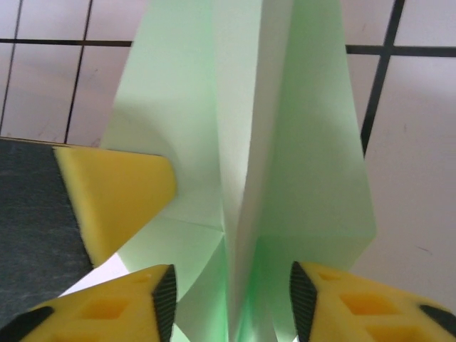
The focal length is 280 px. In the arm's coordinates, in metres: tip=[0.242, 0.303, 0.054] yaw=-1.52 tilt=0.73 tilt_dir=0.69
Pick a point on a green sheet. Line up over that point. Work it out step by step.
Green sheet: at (293, 184)
Going straight down, the gripper lands at: (247, 271)
Gap right in the picture ≈ 0.016 m
Gap up in the picture ≈ 0.030 m
Picture right, in the arm's axes = (cos(yaw), sin(yaw)) = (cos(-1.52), sin(-1.52)) = (0.051, -0.999)
Picture up, in the arm's axes = (-sin(yaw), cos(yaw)) = (0.999, 0.051)
Move = gap right × picture right + gap up × picture up = 0.016 × (0.051, -0.999) + 0.030 × (0.999, 0.051) = (0.031, -0.014) m
New position = tip + move = (0.242, 0.303) + (0.031, -0.014) = (0.273, 0.289) m
Length of the move = √(0.031² + (-0.014)²) = 0.034 m
Already lined up (within 0.02 m)? 0.034 ≥ 0.02, so no
